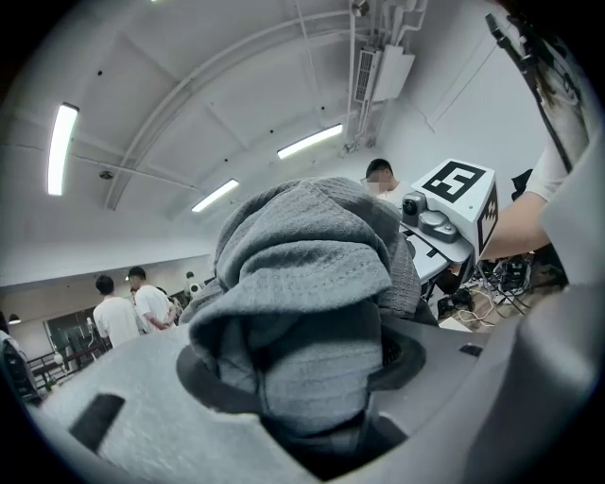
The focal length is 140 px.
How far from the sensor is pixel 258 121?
2.01 metres

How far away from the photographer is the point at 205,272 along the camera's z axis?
4484mm

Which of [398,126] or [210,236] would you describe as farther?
[210,236]

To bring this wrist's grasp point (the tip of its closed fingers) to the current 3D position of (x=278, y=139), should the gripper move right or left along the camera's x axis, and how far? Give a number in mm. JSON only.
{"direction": "left", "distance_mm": 509}

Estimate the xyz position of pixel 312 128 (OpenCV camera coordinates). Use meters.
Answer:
(0.211, -2.385, 2.553)

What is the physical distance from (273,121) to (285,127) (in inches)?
11.80

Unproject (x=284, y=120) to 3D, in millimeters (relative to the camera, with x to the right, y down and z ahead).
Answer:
(-341, -2237, 2178)

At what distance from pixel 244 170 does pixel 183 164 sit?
1362mm

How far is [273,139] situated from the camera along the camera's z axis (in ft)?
8.35

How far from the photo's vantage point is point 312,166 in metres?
3.80

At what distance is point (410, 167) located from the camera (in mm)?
2531

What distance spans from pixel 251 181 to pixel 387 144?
368.6cm

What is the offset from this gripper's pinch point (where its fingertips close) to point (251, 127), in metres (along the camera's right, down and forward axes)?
(-0.908, -2.083, 1.960)

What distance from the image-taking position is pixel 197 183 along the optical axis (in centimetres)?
277.1

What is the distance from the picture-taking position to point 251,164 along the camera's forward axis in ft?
9.82

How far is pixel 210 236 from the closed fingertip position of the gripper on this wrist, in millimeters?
5346

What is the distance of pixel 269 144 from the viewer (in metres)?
2.63

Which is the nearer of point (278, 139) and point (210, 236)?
point (278, 139)

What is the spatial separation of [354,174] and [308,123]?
1.83 metres

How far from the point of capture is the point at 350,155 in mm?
3558

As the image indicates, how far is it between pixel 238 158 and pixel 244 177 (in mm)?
675

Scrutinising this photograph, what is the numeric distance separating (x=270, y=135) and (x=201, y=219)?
3546mm

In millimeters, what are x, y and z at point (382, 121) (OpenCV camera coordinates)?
(1878, -2809, 2506)
